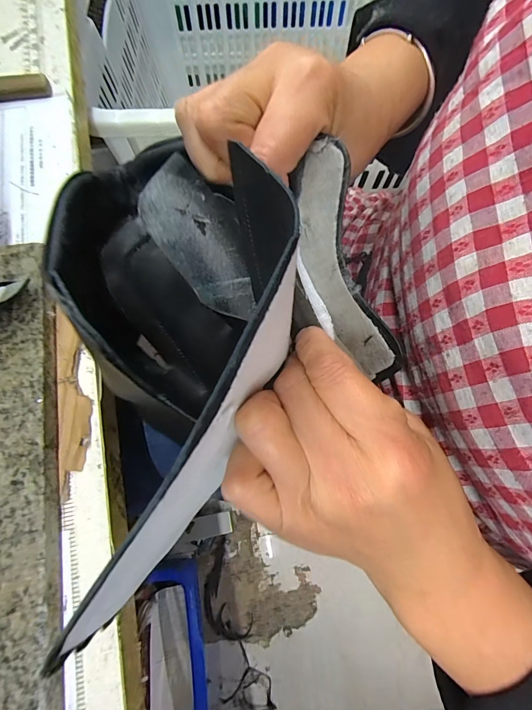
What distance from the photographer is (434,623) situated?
16.6 cm

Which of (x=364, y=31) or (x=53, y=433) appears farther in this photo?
(x=53, y=433)

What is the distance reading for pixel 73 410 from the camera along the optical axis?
0.999ft

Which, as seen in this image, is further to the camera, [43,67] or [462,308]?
[43,67]

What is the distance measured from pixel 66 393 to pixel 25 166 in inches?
9.79

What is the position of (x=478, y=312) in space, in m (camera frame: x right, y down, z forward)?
(0.088, -0.018, 0.150)

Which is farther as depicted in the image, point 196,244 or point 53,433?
point 53,433

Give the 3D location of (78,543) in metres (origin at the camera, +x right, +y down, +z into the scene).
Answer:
(-0.145, 0.146, 0.284)

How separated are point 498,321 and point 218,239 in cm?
13.7

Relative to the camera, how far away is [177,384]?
234 millimetres

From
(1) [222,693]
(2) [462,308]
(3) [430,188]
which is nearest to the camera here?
(2) [462,308]

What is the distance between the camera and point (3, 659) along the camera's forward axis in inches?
9.51

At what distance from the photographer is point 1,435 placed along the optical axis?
27.9 cm

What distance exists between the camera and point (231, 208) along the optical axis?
197mm

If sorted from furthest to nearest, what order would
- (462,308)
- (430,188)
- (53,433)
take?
(53,433) → (430,188) → (462,308)

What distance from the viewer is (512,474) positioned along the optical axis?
14.9 cm

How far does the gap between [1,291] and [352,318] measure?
286 millimetres

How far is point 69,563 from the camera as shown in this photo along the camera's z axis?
28.1cm

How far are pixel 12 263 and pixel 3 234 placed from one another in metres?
0.061

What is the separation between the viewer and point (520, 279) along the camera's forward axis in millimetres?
139

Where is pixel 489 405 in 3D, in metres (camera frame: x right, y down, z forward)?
(0.092, 0.021, 0.149)

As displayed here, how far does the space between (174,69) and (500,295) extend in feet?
3.468
